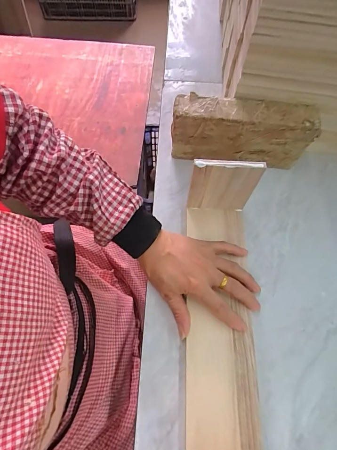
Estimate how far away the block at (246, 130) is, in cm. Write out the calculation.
Opposite edges: (172, 119), (320, 134)
Physical size ≈ 23.4 cm
Size in pixels = sqrt((320 - 172)^2 + (134 - 119)^2) = 149 px
Focal length ≈ 270 px
Distance from the camera = focal length * physical size / size in pixels = 270 * 23.4 / 149 = 42.4 cm
